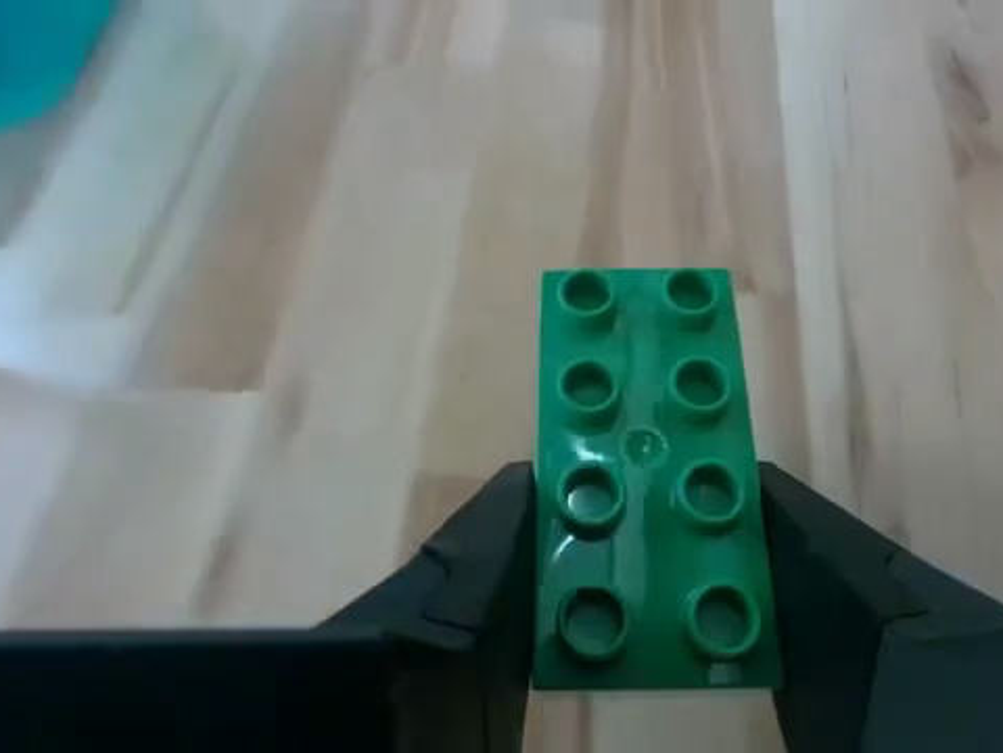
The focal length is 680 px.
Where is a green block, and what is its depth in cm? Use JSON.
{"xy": [652, 576], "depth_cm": 8.4}
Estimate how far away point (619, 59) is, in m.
0.205
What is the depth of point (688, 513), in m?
0.085
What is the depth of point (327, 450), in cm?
15.5
